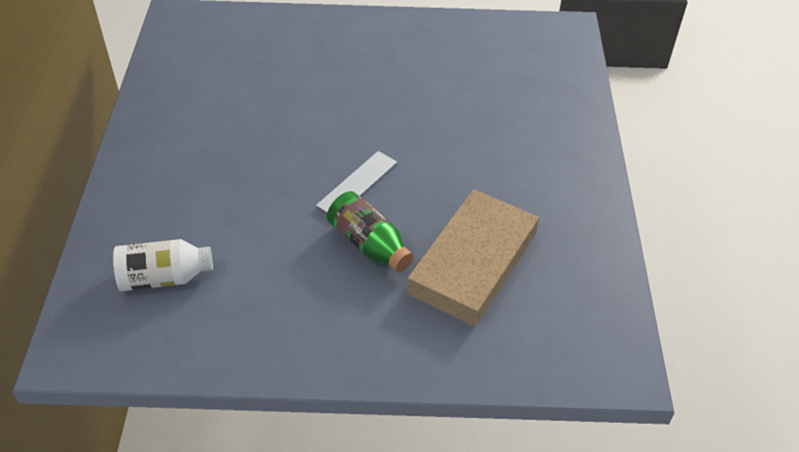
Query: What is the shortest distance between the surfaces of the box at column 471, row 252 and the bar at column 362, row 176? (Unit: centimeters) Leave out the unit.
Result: 13
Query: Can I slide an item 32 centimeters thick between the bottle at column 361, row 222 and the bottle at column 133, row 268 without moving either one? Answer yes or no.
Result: no
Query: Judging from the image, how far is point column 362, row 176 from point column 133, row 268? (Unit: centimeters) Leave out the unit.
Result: 34
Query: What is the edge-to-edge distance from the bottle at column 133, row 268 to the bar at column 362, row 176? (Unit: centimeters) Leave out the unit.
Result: 16
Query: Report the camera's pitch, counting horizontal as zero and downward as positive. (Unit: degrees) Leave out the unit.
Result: 49
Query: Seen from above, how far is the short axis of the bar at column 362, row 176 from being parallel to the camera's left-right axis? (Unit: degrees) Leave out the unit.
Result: 37
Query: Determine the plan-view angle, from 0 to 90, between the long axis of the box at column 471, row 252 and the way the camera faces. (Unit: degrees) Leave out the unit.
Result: 29
